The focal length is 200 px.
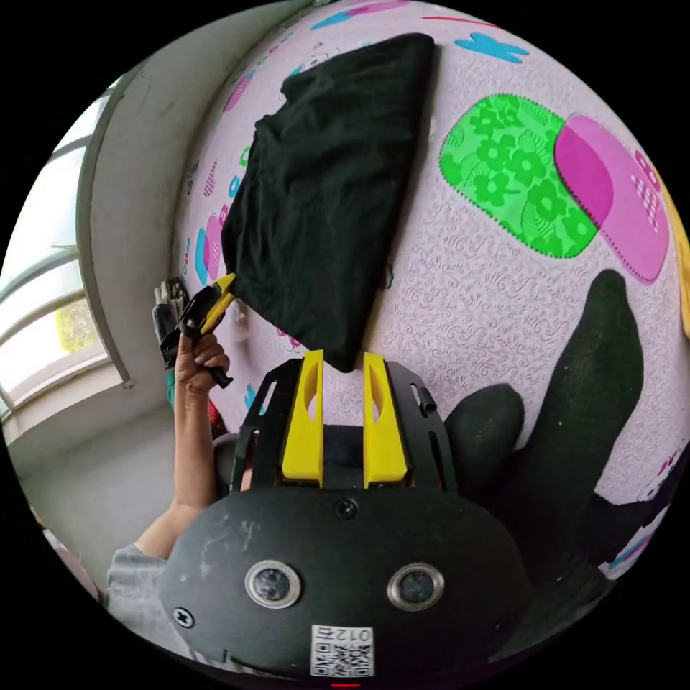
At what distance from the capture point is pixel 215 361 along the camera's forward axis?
29.8 cm

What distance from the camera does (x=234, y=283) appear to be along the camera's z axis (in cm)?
31.6
